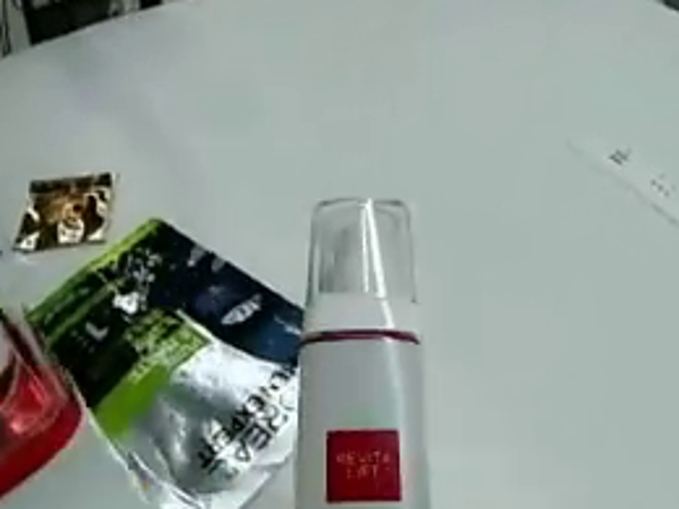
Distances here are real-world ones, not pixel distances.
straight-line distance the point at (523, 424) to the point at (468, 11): 518 millimeters
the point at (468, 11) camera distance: 595 millimeters
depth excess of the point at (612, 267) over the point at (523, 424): 75 millimeters
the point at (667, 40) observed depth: 632 millimeters
